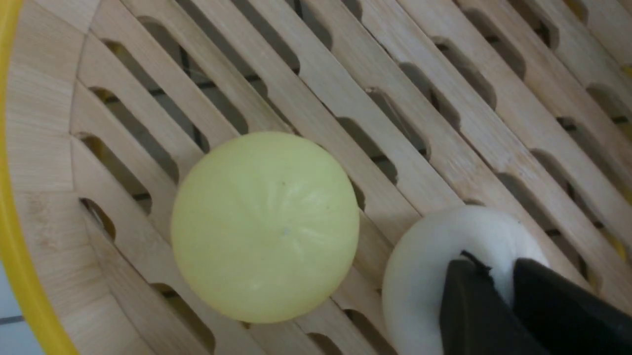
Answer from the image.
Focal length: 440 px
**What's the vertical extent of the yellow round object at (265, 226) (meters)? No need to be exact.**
It's 0.04 meters tall.

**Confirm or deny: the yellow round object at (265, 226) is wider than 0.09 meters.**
No.

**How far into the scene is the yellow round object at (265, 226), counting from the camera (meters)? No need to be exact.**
I'd estimate 0.12 meters.

